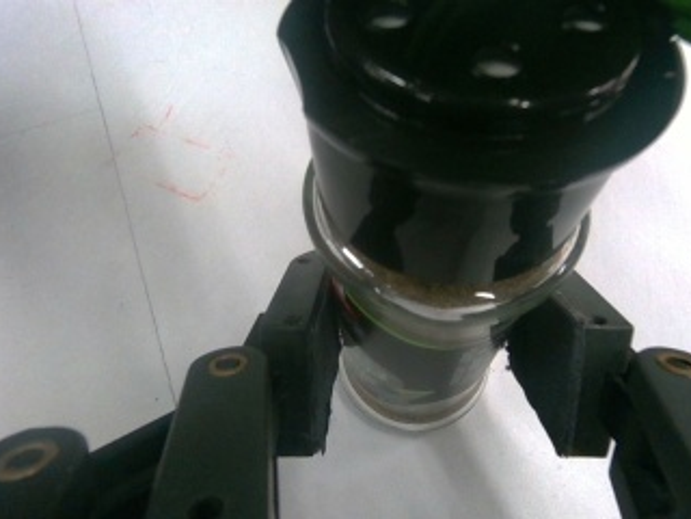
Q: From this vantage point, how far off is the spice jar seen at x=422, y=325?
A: Approximately 0.055 m.
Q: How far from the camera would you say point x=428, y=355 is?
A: Approximately 0.064 m.
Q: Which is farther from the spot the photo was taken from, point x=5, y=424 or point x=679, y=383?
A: Point x=5, y=424.
